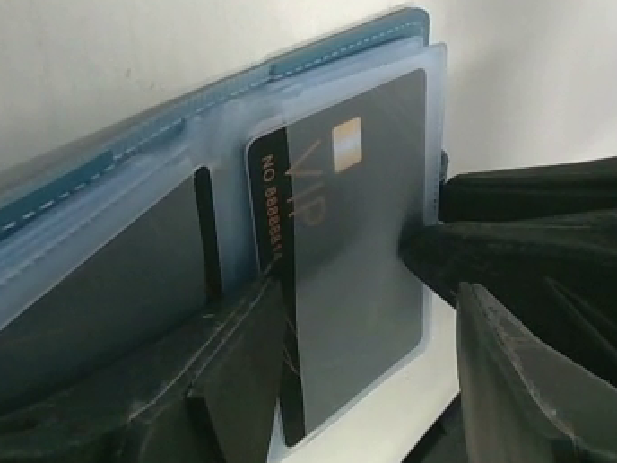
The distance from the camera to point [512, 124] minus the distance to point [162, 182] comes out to 13.4 cm.
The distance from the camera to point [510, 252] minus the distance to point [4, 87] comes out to 6.7 cm.
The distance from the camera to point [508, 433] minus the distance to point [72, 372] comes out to -4.1 cm.
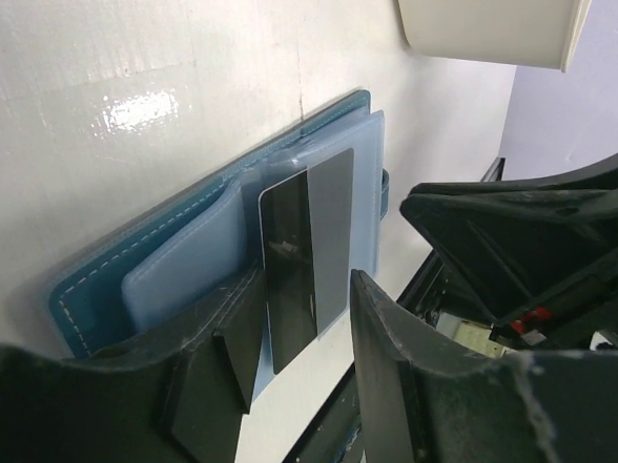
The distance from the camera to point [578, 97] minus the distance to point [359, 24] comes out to 38.8 cm.
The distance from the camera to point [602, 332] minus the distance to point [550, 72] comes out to -37.1 cm.
